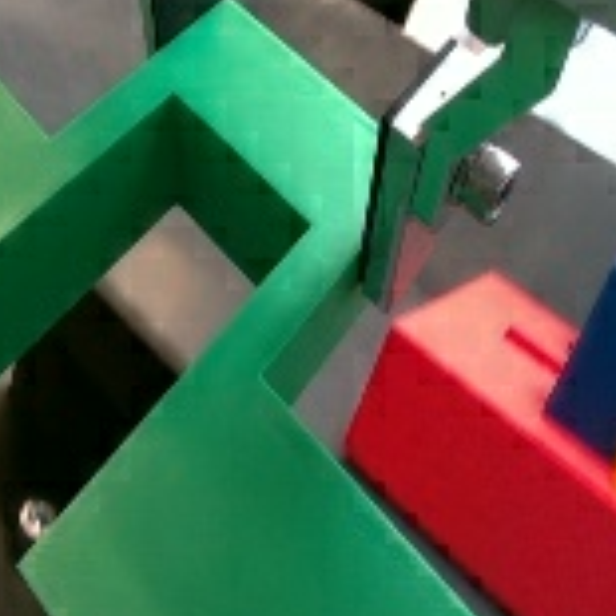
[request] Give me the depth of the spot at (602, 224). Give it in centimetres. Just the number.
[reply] 51.7
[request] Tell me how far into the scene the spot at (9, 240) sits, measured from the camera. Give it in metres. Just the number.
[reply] 0.121
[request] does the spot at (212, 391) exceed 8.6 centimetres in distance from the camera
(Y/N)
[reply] Y
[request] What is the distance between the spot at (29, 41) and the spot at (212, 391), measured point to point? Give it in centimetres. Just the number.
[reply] 31.7
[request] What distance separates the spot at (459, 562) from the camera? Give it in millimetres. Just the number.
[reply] 265
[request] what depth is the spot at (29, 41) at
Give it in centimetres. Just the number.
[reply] 35.7
